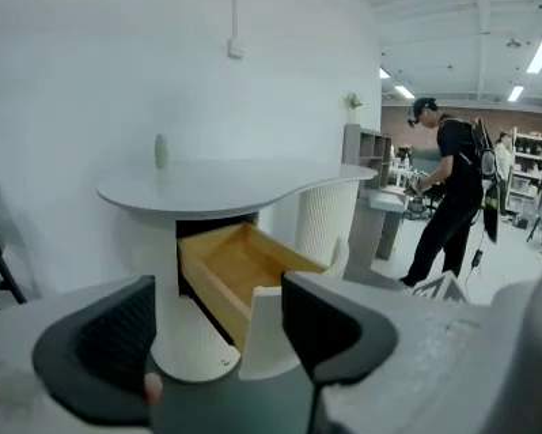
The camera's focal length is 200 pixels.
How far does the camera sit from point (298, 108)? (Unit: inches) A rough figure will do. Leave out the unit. 47
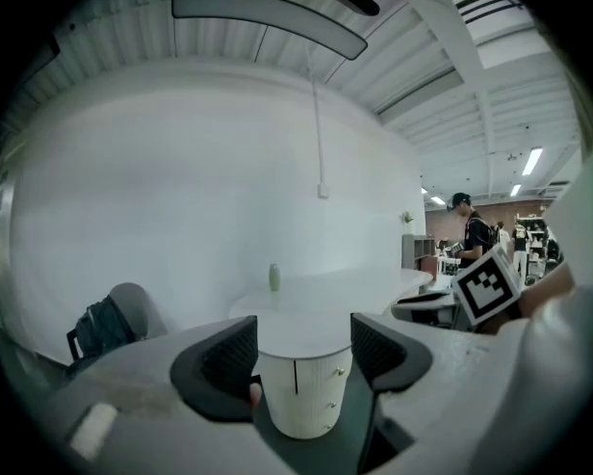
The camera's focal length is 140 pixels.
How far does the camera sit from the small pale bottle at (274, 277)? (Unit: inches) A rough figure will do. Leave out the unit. 27
